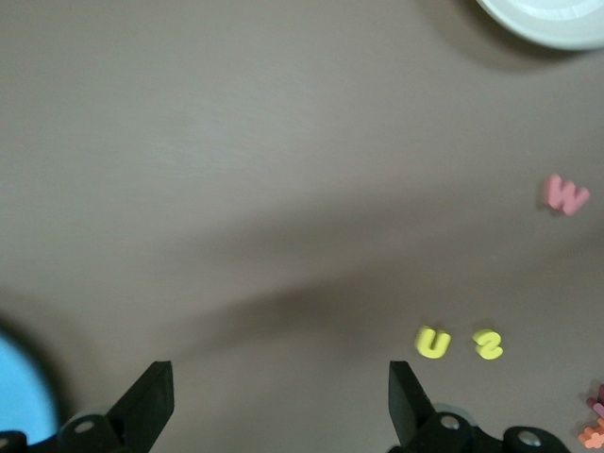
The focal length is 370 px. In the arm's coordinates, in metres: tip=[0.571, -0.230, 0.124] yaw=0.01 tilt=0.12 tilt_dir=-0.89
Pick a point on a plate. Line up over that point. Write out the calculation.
Plate: pixel (559, 24)
Spot straight below the gripper: (280, 281)
Offset right in the picture ≈ 0.210 m
Offset up in the picture ≈ 0.189 m
Picture right, in the arm's axes = (cos(yaw), sin(yaw)) = (cos(0.01), sin(0.01)) = (1.000, 0.010)
Picture up, in the arm's axes = (-sin(yaw), cos(yaw)) = (-0.010, 1.000)
Move = offset right × picture right + offset up × picture up = 0.210 × (1.000, 0.010) + 0.189 × (-0.010, 1.000) = (0.208, 0.191) m
New position = tip + move = (0.571, -0.230) + (0.208, 0.191) = (0.779, -0.039) m
Length of the move = √(0.208² + 0.191²) = 0.282 m
Lined up before moving (within 0.02 m)? 0.282 ≥ 0.02, so no
